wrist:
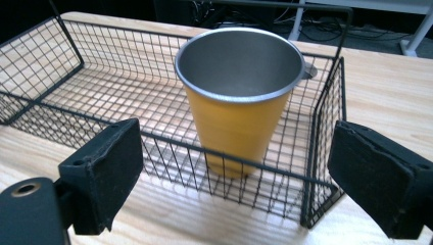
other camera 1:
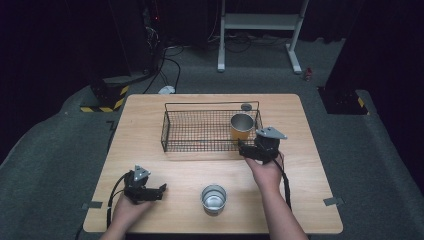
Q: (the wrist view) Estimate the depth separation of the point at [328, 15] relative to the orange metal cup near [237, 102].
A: Approximately 166.9 cm.
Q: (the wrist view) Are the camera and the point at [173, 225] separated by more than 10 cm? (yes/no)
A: Yes.
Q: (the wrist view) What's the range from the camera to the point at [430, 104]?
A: Approximately 26.7 cm.
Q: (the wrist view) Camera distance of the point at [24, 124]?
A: Approximately 27.8 cm.
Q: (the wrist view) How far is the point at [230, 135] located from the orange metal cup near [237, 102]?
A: Approximately 3.5 cm.
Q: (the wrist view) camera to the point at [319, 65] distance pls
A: Approximately 33.3 cm.
